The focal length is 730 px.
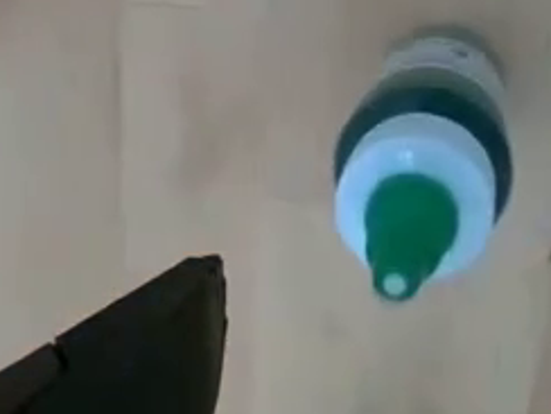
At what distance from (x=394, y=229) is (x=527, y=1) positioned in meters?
0.11

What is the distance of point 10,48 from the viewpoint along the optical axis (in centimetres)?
23.8

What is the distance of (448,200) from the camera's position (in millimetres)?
119

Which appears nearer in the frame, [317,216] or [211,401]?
[211,401]

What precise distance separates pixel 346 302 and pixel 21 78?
0.418ft

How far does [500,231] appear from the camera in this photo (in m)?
0.22

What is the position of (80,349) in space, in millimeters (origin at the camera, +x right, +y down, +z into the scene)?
(-19, 14, 76)

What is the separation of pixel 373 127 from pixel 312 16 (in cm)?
8.8

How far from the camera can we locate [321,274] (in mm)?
241

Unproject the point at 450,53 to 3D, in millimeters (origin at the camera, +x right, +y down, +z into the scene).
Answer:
(45, -40, 183)

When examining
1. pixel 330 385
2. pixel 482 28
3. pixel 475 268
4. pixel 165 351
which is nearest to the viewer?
pixel 165 351

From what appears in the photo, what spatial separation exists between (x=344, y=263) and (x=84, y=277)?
0.302ft

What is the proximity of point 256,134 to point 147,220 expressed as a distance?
0.163 ft

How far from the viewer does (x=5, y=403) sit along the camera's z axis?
66 millimetres

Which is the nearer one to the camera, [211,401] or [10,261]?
[211,401]

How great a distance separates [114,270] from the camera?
260 millimetres

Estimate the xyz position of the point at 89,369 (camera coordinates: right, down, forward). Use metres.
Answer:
(-0.017, 0.015, 0.072)

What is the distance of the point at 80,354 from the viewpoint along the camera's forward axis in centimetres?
7.5

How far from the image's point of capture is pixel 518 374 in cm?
23.7

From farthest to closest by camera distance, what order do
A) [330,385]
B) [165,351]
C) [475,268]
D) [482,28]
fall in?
[330,385] → [475,268] → [482,28] → [165,351]

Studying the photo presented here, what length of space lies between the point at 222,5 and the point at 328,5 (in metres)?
0.03

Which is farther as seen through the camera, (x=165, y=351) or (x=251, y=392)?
(x=251, y=392)

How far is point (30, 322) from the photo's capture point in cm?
27.7
